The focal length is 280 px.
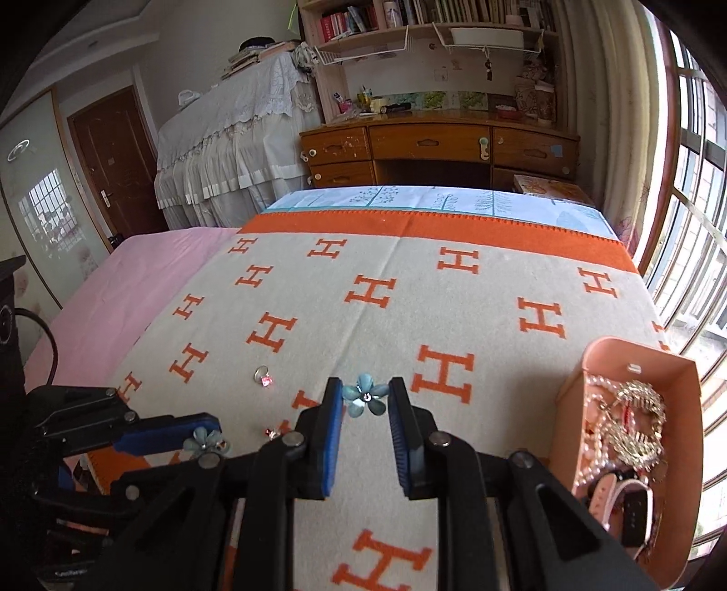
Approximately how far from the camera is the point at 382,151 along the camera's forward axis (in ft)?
3.317

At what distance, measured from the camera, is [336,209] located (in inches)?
18.20

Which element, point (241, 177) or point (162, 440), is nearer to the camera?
point (162, 440)

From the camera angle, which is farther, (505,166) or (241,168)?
(241,168)

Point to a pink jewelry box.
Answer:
[636, 450]

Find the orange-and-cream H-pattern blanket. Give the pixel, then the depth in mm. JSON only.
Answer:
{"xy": [409, 291], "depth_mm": 277}

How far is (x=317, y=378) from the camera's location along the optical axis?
223 millimetres

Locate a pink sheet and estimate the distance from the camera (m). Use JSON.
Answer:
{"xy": [136, 282], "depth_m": 0.763}

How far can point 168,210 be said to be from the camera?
1.745 meters

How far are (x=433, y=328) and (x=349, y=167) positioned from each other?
111.4 centimetres

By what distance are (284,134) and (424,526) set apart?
1480mm

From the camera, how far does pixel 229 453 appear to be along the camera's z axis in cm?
18.1

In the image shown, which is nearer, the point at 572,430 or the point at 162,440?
the point at 162,440

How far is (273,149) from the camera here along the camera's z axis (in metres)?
1.121

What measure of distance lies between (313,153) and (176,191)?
4.075 ft

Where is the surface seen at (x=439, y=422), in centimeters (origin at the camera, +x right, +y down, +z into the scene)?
(5.2, 7.6, 17.8)

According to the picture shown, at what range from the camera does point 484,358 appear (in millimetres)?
206

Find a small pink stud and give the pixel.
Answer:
(273, 433)

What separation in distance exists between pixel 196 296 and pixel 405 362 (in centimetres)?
31.6

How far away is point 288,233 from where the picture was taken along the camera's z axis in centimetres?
42.7

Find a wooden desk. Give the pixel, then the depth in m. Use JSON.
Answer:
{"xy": [436, 146], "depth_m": 0.903}

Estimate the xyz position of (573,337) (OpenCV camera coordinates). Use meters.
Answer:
(0.188, 0.022, 0.198)
